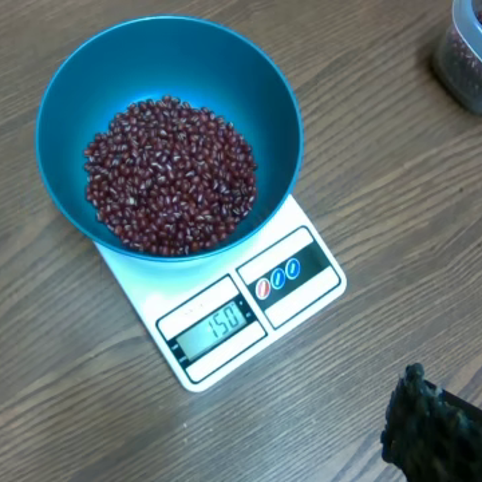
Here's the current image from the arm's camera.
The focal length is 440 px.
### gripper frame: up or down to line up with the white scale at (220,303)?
Down.

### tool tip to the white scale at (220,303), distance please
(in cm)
Approx. 23.5 centimetres.

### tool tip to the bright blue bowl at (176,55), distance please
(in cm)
Approx. 27.8 centimetres.

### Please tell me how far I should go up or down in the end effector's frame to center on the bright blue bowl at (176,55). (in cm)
5.5 centimetres up.

